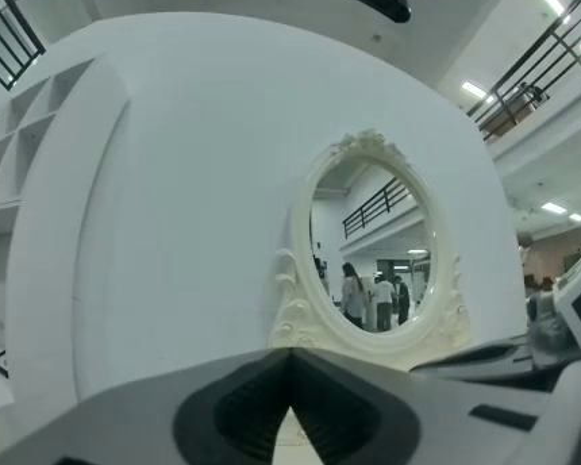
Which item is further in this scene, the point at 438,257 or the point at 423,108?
the point at 423,108

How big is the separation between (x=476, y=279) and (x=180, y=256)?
1.02 m

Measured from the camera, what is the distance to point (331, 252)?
1.880 ft

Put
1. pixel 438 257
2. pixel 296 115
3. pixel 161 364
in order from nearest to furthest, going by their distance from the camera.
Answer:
1. pixel 161 364
2. pixel 438 257
3. pixel 296 115

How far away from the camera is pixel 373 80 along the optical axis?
884 mm

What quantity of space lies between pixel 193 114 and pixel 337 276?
77.9 centimetres

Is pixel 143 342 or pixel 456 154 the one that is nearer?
pixel 143 342

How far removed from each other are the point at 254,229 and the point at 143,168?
0.46 metres

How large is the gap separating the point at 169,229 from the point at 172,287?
0.17 m

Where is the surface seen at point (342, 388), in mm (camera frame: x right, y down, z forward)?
(19, 56, 60)

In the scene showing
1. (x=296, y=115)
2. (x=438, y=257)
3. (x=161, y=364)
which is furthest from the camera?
(x=296, y=115)

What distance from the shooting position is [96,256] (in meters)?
0.49

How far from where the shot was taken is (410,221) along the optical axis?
2.140ft

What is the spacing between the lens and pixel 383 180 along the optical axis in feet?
2.23

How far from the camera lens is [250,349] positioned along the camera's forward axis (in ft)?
1.55

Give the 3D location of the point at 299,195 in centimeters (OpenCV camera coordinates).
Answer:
(2.4, -10.3, 56.2)

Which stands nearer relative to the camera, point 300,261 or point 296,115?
point 300,261

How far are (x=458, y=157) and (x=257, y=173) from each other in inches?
36.70

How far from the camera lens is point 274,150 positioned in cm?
66.3

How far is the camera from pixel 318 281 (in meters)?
0.49

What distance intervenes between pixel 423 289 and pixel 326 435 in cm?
67.6

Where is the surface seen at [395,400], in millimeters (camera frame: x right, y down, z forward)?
(33, 52, 48)

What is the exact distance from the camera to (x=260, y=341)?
48.2 centimetres
